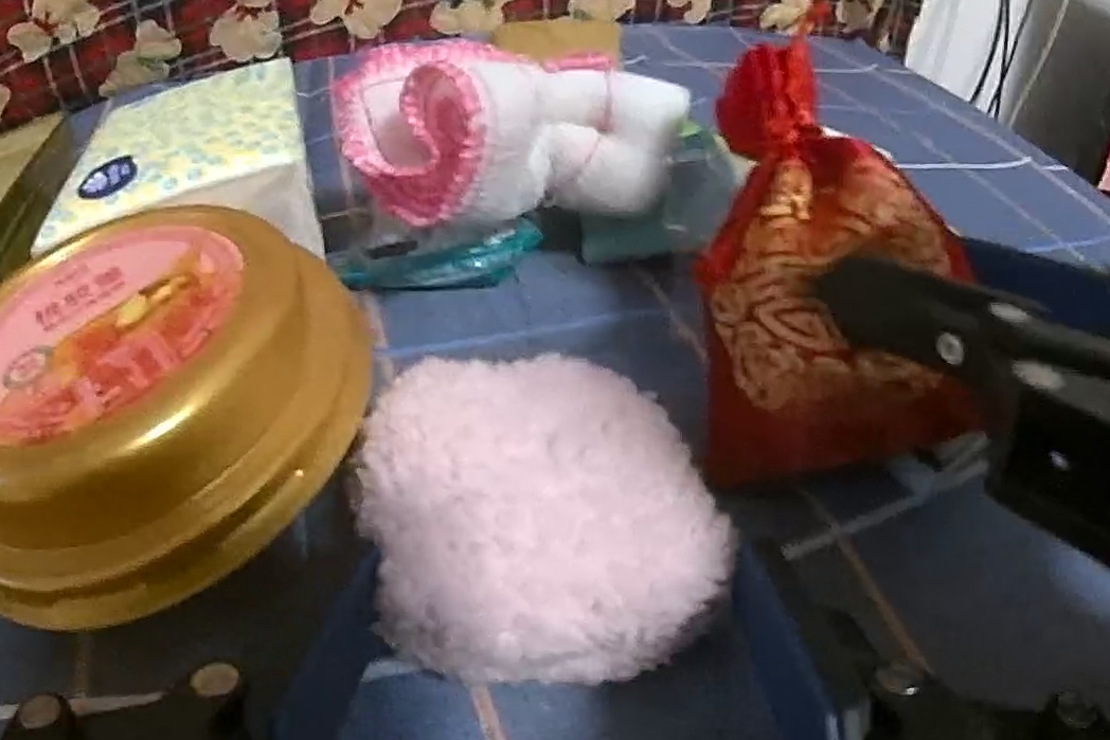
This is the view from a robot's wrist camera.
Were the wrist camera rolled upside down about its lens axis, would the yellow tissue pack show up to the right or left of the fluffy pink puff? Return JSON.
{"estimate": "right"}
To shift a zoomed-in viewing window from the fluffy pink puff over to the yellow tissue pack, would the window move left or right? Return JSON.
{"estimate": "left"}
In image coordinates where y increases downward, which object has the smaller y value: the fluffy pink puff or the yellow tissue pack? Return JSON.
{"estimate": "the yellow tissue pack"}
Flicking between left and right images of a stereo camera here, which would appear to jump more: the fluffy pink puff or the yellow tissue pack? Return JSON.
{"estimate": "the fluffy pink puff"}
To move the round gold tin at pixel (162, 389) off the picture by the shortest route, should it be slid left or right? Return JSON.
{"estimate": "left"}
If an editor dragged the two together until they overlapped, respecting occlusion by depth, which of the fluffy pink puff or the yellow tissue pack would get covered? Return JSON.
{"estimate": "the yellow tissue pack"}
